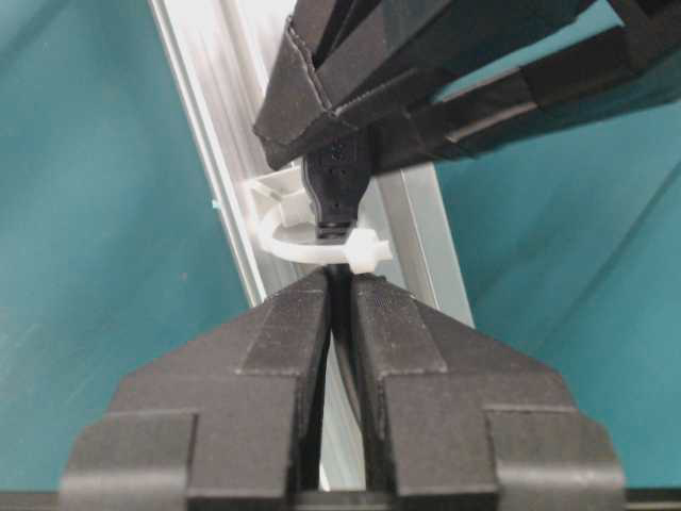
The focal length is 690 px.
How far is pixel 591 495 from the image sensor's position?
0.231 ft

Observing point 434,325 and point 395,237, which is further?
point 395,237

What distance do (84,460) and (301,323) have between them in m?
0.05

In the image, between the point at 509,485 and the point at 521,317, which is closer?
the point at 509,485

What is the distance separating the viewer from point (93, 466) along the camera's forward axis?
7.1 cm

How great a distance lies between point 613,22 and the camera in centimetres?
24.2

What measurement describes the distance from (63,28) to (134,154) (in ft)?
0.12

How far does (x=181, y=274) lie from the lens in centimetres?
20.4

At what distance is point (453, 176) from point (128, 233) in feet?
0.35

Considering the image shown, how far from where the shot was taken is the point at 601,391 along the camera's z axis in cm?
26.5

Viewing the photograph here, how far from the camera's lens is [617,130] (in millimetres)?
249

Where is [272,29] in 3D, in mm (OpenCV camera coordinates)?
(-18, -61, 181)

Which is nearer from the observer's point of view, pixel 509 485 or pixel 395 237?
pixel 509 485

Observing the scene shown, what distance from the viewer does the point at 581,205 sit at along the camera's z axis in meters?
0.25

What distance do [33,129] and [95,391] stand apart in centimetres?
7.5

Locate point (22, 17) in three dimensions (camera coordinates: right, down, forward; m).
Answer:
(-0.083, -0.064, 0.180)

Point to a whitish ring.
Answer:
(309, 240)

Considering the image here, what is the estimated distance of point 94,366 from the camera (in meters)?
0.20
